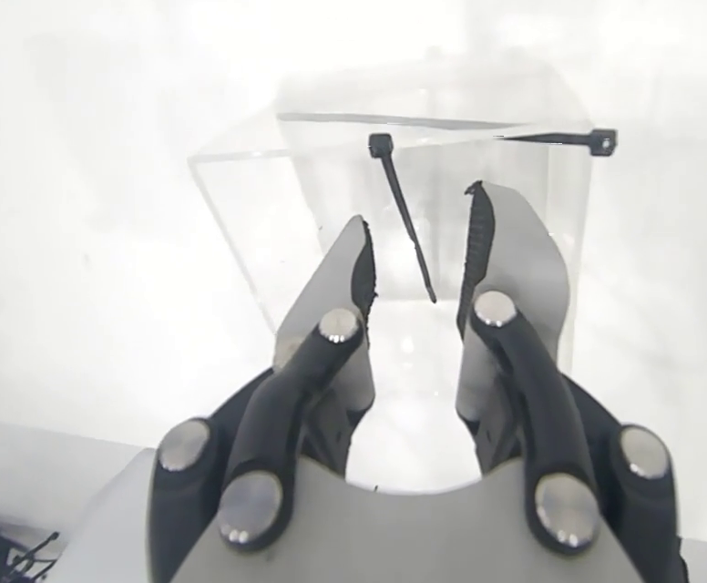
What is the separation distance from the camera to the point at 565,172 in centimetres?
11.4

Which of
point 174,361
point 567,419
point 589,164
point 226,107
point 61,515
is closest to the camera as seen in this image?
point 567,419

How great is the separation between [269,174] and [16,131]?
3.83 inches

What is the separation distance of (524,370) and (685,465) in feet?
0.703

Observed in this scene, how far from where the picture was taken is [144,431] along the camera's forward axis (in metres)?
0.321

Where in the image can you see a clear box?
[243, 222]

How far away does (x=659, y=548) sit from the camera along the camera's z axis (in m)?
0.063

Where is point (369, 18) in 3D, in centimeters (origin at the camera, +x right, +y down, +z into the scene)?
(0.5, -7.4, 10.1)

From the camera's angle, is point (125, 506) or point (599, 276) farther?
point (125, 506)

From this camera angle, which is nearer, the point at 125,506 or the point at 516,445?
the point at 516,445

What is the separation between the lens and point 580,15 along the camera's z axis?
0.085 metres

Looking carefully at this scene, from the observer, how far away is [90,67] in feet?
0.448

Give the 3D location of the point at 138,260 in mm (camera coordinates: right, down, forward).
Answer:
(-91, -16, 198)

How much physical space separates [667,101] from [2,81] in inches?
8.35

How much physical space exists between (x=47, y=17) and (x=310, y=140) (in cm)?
8.8

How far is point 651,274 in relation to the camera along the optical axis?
130 millimetres

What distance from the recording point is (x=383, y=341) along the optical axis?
0.633 feet

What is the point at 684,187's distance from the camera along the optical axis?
10.6cm
